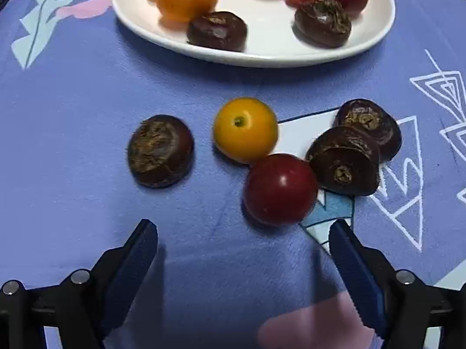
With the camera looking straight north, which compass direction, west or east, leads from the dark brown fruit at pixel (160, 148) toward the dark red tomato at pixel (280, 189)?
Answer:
East
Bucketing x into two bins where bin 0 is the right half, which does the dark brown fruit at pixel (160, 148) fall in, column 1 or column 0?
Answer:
Column 1
